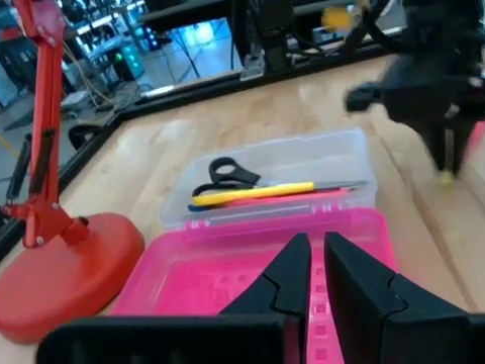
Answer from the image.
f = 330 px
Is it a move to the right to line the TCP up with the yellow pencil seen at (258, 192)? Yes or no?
no
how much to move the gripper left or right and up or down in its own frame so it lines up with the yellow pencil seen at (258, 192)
left 3.8 centimetres / down 6.9 centimetres
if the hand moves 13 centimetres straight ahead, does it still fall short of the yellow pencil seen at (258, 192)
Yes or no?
yes
